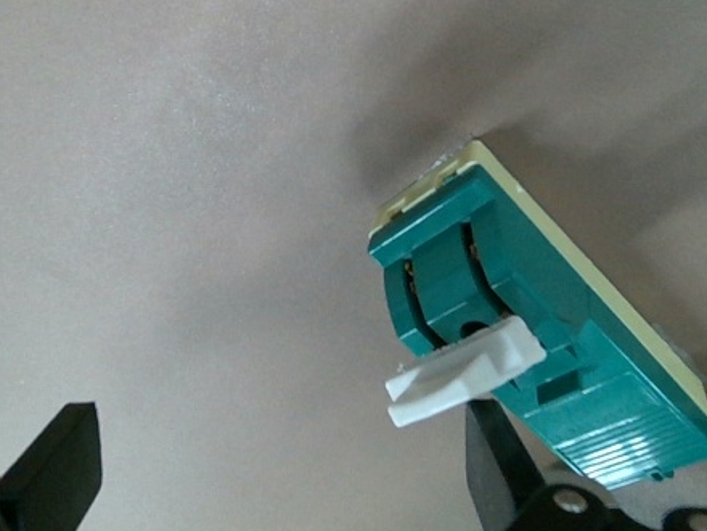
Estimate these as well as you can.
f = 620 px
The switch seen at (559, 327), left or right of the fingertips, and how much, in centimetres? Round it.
right 7

